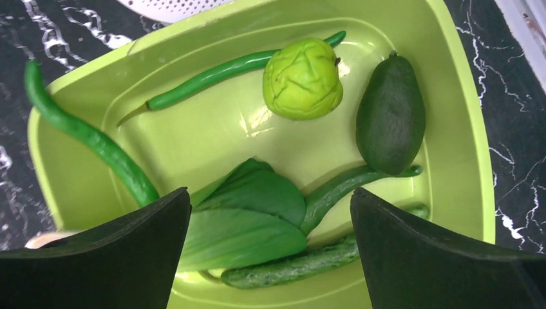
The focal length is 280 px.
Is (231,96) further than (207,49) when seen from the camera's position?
Yes

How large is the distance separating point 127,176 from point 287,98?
0.170 metres

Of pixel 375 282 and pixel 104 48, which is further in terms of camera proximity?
pixel 104 48

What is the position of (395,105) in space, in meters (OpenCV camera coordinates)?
(0.096, -0.041, 0.220)

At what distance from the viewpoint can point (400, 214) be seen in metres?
0.104

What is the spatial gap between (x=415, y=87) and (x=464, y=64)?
39 millimetres

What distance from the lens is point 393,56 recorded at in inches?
9.05

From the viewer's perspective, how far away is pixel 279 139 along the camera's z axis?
0.947ft

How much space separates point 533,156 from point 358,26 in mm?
210

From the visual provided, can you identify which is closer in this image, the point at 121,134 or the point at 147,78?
the point at 147,78

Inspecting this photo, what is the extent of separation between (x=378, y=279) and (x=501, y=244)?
0.266m

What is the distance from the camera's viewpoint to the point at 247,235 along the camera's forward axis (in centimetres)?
25.0

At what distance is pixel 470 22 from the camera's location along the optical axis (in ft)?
0.820

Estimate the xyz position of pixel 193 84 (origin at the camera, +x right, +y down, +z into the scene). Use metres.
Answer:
(-0.079, -0.073, 0.277)

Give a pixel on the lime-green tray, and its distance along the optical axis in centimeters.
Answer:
[473, 161], 20.3 centimeters

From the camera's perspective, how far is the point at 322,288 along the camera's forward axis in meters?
0.282

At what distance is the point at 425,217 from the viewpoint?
271mm

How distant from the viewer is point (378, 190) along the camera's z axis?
285 mm
